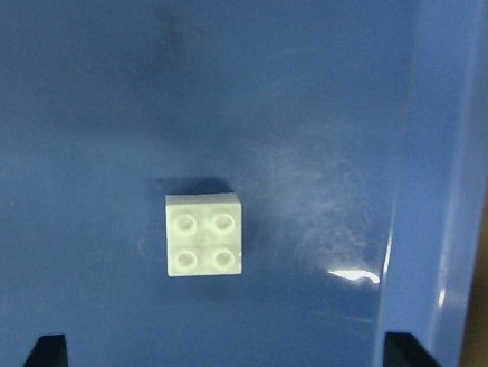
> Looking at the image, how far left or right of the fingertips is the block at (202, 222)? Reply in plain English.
0.6 cm to the left to line up with the block at (202, 222).
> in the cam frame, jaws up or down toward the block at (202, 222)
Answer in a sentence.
That's a move up.
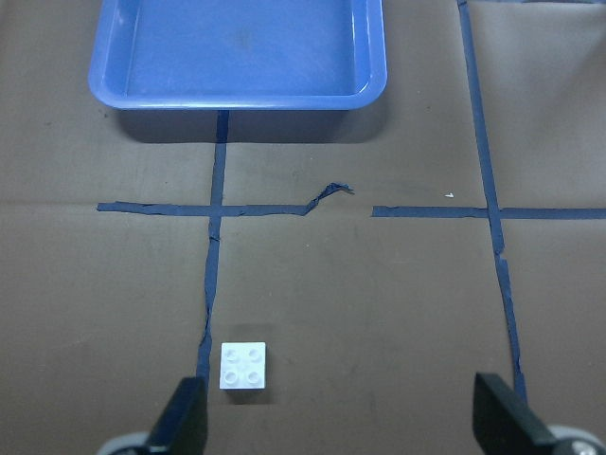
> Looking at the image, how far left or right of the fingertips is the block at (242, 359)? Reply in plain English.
5.7 cm to the left to line up with the block at (242, 359).
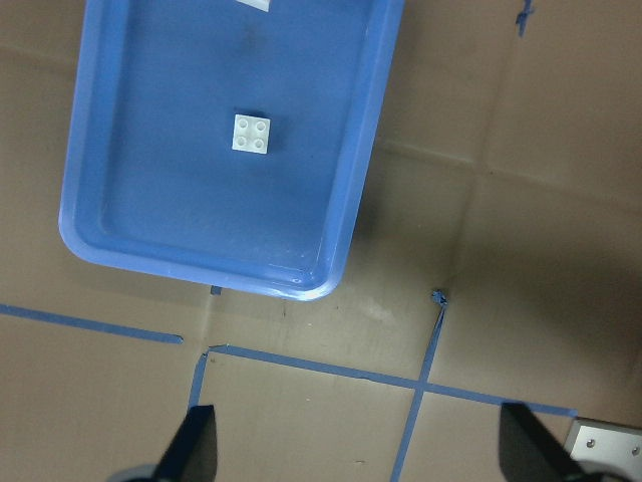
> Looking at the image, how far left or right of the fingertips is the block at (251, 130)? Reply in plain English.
8.1 cm to the left to line up with the block at (251, 130).
